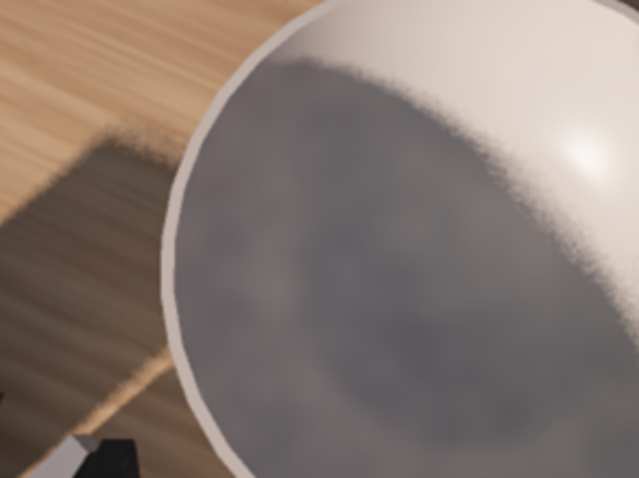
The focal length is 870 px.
[request] i need the depth for the bowl near <478, 280>
Options: 1613 millimetres | 260 millimetres | 478 millimetres | 878 millimetres
[reply] 260 millimetres
[request] Let me know the depth of point <546, 461>.
Options: 237 millimetres | 152 millimetres
[reply] 237 millimetres
[request] Depth of point <282, 195> from the viewer?
Options: 254 millimetres | 390 millimetres
[reply] 254 millimetres
[request] From the camera, how far is point <576, 20>?
Options: 140 millimetres | 229 millimetres | 86 millimetres
[reply] 229 millimetres
